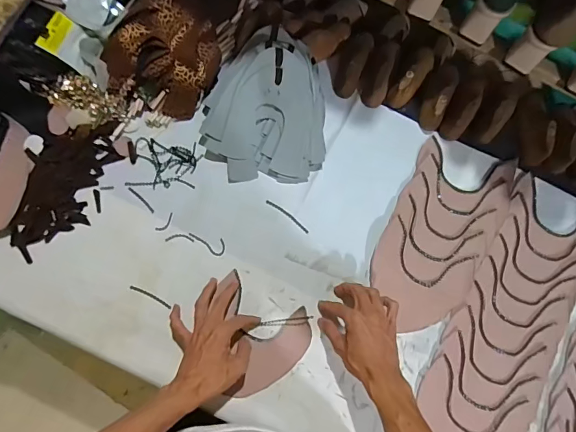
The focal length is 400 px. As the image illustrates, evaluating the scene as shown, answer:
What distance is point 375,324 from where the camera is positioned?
540 millimetres

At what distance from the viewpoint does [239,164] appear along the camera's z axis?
0.679m

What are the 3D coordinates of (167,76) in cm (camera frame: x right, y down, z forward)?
(-19.7, -22.8, 64.9)

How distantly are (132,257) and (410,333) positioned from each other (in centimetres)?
45.9

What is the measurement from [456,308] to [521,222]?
189mm

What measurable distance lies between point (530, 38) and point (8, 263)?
33.53 inches

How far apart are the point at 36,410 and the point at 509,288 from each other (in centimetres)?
149.8

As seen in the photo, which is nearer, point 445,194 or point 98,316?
point 98,316

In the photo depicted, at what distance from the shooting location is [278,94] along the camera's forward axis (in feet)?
2.147

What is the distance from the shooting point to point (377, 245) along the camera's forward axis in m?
0.658

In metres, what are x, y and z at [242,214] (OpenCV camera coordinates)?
(-0.076, -0.003, 0.663)

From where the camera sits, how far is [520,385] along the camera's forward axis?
60.9cm

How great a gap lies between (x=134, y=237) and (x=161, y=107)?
22.6 centimetres

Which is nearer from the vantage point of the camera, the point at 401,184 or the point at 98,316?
the point at 98,316

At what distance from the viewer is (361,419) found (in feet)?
1.929

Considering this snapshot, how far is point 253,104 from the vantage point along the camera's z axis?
67.0cm

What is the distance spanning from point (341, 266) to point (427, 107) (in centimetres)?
31.9

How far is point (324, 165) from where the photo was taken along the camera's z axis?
2.257ft

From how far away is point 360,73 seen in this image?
2.356 ft

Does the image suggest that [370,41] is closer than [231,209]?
No

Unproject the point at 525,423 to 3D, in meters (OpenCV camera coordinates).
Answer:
(0.355, 0.311, 0.595)
